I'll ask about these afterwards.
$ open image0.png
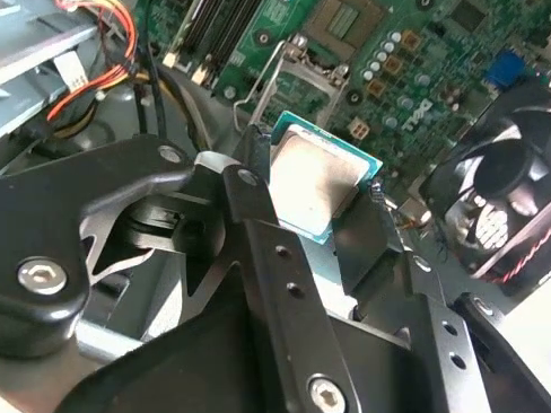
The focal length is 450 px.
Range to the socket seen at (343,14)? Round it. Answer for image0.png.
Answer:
29 cm
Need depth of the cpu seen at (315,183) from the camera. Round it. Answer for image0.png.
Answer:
15 cm
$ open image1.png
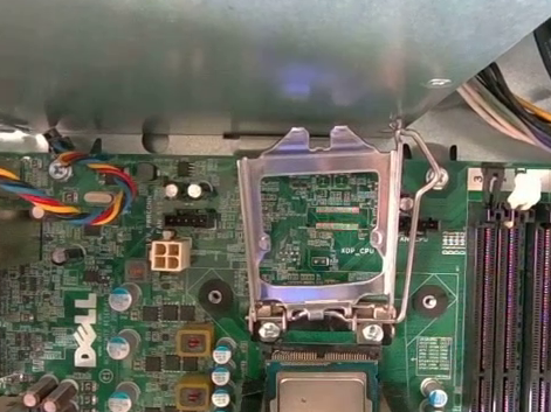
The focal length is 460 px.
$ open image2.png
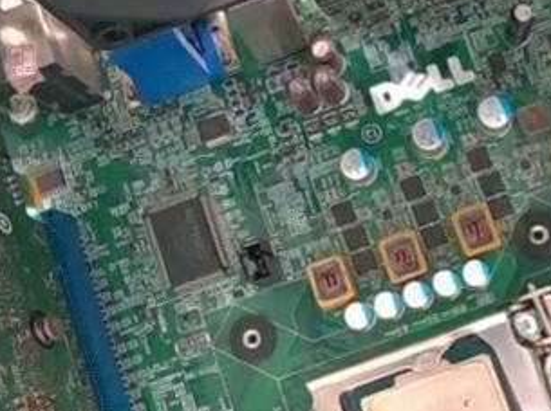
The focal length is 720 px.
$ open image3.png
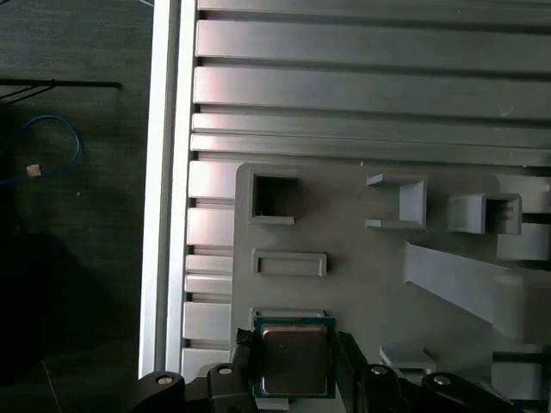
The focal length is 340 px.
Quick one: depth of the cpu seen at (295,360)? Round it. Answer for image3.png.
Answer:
15 cm
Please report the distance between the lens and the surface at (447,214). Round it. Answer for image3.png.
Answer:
28 cm
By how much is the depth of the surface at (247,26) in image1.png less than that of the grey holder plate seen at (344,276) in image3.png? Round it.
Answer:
21 cm
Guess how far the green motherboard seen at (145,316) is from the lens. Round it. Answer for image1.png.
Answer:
16 cm
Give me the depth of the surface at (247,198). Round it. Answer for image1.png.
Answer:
14 cm
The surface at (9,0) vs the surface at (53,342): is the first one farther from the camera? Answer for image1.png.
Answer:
No
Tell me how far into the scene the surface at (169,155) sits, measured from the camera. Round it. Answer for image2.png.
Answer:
19 cm
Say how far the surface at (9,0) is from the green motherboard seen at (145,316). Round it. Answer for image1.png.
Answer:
12 cm
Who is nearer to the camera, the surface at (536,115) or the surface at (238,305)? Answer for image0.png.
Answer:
The surface at (238,305)
